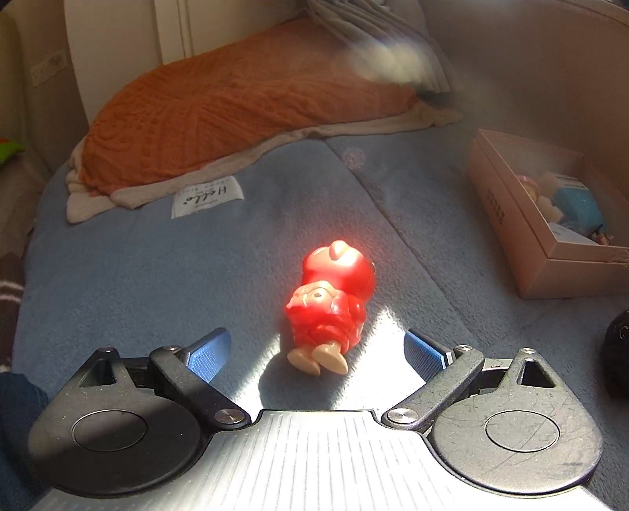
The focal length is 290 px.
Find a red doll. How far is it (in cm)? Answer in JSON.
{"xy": [326, 315], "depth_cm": 16.1}
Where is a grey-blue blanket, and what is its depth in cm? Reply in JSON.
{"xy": [138, 281], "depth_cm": 23.7}
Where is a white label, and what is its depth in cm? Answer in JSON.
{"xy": [197, 197], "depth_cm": 33.1}
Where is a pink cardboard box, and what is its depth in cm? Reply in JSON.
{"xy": [549, 267], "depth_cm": 17.0}
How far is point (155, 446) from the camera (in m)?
0.045
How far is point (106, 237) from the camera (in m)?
0.289
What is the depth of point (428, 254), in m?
0.239
